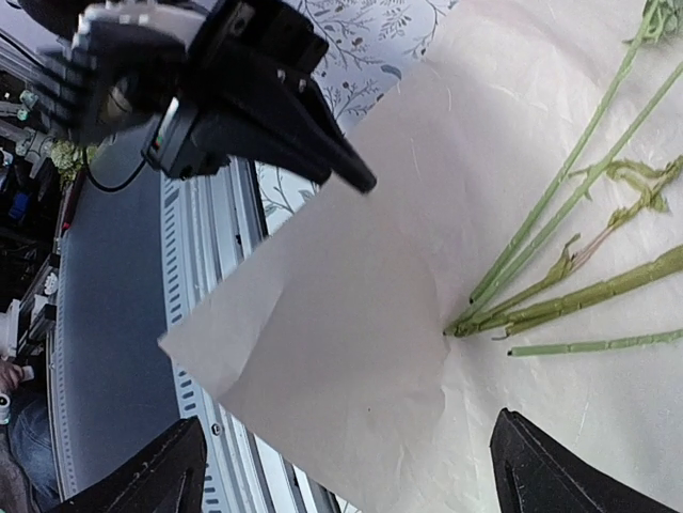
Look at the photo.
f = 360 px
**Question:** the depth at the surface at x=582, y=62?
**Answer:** 20.3 centimetres.

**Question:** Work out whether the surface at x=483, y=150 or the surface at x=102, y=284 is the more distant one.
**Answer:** The surface at x=102, y=284 is the more distant one.

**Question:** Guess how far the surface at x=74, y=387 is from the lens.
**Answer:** The camera is 43.0 centimetres from the surface at x=74, y=387.

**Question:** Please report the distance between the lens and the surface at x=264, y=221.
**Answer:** Approximately 31.0 centimetres.

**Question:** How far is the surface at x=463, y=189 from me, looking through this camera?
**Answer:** 22.8 centimetres from the camera.

